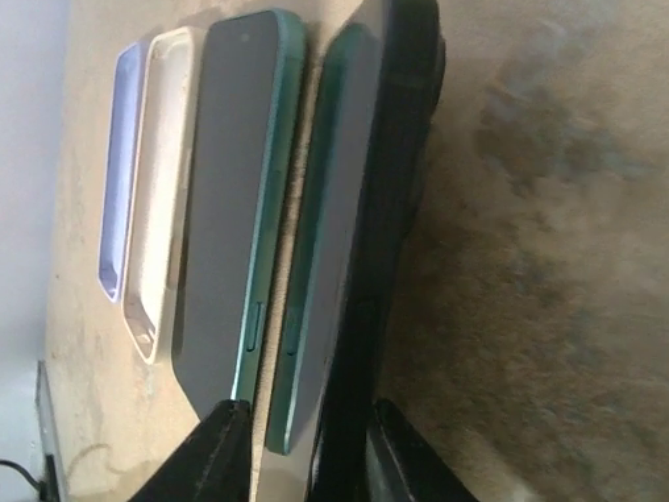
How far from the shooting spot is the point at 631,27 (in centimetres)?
7.7

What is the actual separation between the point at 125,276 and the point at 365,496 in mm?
233

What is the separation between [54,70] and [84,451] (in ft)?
1.696

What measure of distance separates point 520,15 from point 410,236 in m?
0.047

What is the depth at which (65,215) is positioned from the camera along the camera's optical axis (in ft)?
1.935

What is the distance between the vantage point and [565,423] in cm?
8.4

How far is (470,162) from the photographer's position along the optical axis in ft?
0.330

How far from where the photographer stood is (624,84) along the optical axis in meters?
0.078

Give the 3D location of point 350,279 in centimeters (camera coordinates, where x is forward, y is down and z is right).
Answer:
(7.5, 0.4, 0.2)

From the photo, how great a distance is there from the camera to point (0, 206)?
702 millimetres

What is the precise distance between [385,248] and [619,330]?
3.6cm

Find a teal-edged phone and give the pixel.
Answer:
(343, 173)

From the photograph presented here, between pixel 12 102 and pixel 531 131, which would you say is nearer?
pixel 531 131

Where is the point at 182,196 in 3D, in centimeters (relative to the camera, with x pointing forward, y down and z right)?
(21.2, -2.3, -6.4)

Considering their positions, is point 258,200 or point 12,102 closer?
point 258,200

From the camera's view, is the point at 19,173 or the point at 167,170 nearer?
the point at 167,170

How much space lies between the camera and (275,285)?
0.159 meters

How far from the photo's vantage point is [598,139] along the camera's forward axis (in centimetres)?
8.1
